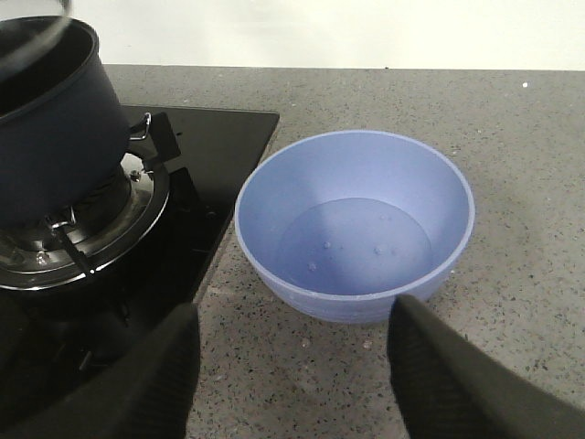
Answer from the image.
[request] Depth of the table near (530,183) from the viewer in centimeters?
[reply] From where the picture was taken, the table near (530,183) is about 37.1 centimeters away.
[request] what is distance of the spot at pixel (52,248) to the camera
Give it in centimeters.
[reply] The estimated depth of the spot at pixel (52,248) from the camera is 35.9 centimeters.
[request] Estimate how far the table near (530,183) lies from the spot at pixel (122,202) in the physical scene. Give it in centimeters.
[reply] The table near (530,183) lies at a distance from the spot at pixel (122,202) of about 34.3 centimeters.
